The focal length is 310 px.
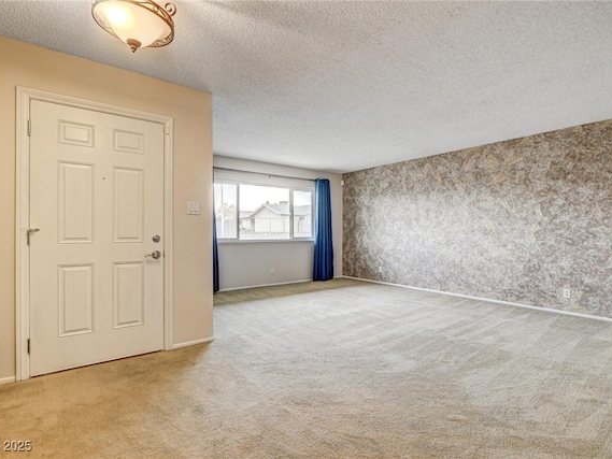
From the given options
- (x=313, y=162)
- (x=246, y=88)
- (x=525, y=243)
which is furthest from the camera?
(x=313, y=162)

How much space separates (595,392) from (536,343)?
0.95 metres

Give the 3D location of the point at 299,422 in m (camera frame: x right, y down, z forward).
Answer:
(-0.03, 1.09, 1.75)

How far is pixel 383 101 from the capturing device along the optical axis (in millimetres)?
3151

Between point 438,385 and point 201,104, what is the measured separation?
310 centimetres

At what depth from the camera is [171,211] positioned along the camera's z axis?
2.82 m

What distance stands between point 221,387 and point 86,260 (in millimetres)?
1443

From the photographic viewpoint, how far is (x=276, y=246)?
246 inches

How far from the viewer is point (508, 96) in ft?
9.72

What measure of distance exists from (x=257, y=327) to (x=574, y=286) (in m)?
3.97

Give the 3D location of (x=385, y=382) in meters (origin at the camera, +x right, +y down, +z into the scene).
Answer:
(0.57, 1.09, 2.21)

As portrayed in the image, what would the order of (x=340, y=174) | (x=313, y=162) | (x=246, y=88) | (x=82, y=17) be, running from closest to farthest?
(x=82, y=17)
(x=246, y=88)
(x=313, y=162)
(x=340, y=174)

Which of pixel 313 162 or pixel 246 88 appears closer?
pixel 246 88

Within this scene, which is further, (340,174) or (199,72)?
(340,174)

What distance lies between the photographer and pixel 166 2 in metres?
1.79

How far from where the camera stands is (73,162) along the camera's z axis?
2.43 metres

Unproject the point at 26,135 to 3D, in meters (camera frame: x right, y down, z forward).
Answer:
(-1.98, -0.66, 2.27)

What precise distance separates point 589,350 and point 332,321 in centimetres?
243

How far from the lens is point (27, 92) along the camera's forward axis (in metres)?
2.27

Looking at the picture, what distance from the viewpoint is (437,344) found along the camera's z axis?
2.94 meters

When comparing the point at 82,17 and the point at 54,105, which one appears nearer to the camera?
the point at 82,17

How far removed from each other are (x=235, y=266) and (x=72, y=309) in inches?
131

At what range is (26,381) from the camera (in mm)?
2243
